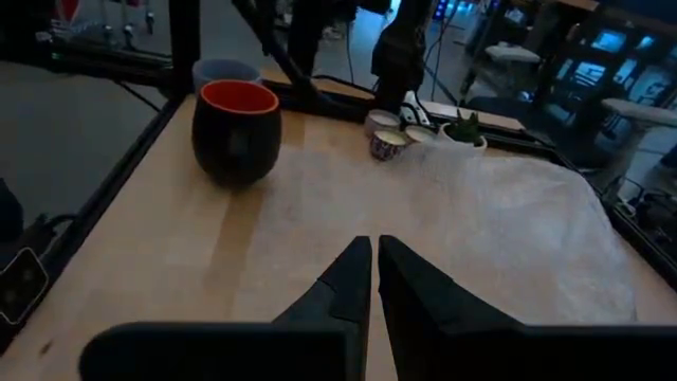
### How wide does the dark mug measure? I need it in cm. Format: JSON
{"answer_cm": 10.2}

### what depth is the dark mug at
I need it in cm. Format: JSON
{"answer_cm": 37.7}

